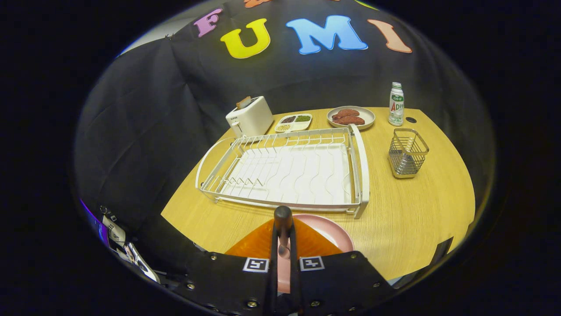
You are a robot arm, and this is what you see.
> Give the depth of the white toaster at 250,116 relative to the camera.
Approx. 0.52 metres
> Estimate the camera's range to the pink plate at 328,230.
Approx. 0.23 metres
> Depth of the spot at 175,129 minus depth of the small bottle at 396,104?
Approx. 0.39 metres
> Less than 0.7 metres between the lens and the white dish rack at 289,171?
Yep
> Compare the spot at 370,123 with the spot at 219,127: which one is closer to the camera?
The spot at 370,123
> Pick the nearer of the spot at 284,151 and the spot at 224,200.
The spot at 224,200
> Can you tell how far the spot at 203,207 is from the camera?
Approx. 0.39 metres
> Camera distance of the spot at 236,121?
Approx. 0.52 metres
